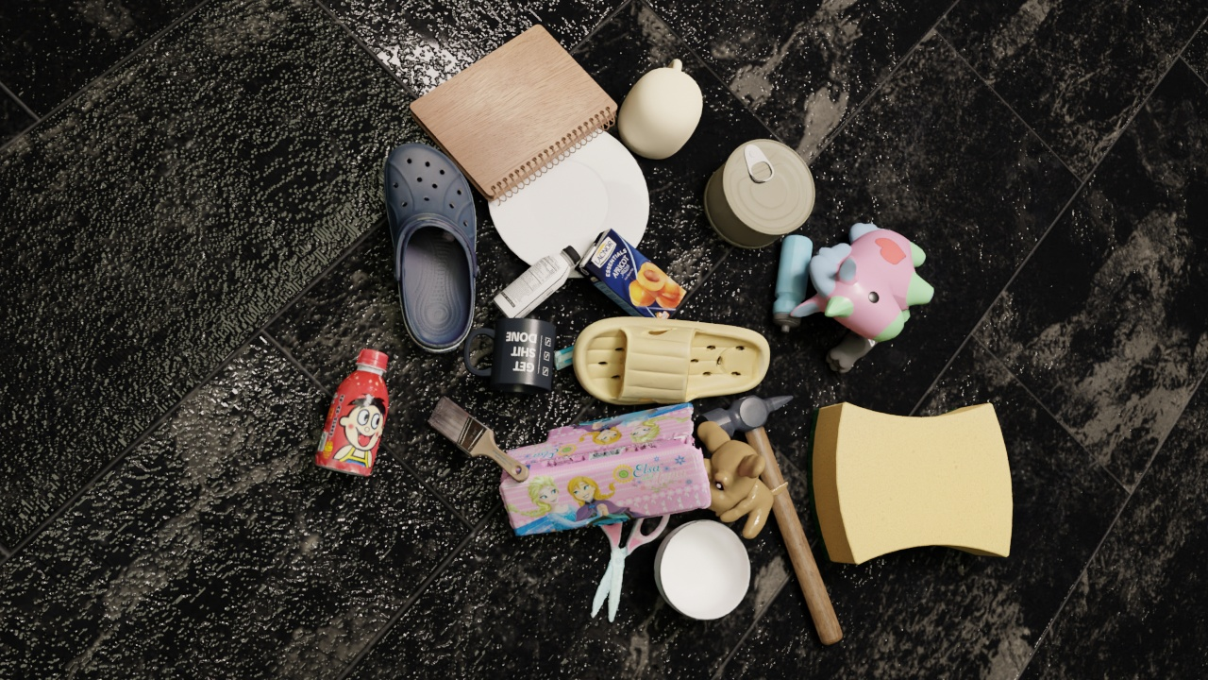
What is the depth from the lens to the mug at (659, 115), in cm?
111.1
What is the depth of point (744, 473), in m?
0.964
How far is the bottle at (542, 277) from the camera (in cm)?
104.2
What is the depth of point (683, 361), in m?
1.008
